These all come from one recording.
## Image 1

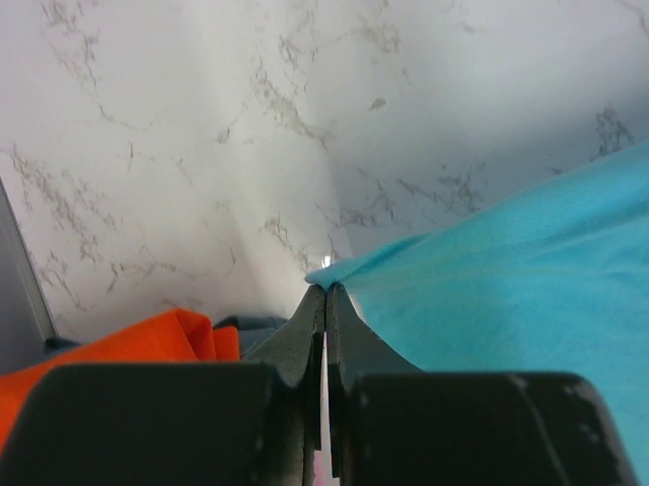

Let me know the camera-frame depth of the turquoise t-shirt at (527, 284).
26.2 centimeters

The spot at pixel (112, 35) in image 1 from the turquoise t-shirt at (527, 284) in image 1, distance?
33.9 centimeters

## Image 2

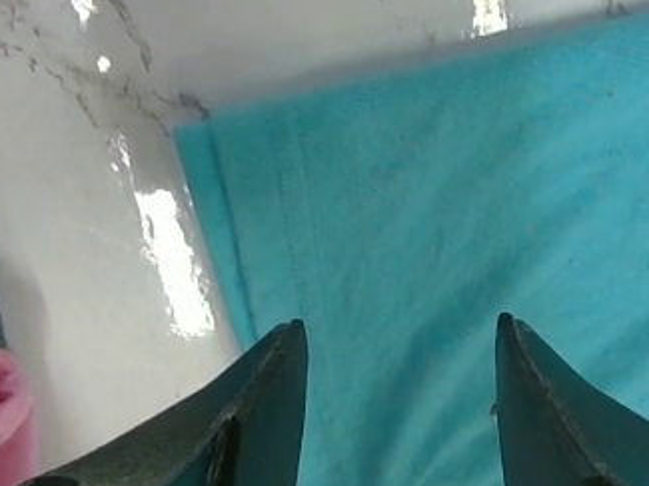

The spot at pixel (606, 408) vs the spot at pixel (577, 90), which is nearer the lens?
the spot at pixel (606, 408)

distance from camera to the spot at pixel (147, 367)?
20.6 centimeters

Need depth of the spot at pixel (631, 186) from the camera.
20.2 centimeters

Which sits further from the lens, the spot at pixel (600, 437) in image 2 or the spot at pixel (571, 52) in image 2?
the spot at pixel (571, 52) in image 2

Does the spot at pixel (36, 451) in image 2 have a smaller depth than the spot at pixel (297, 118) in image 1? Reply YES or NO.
YES

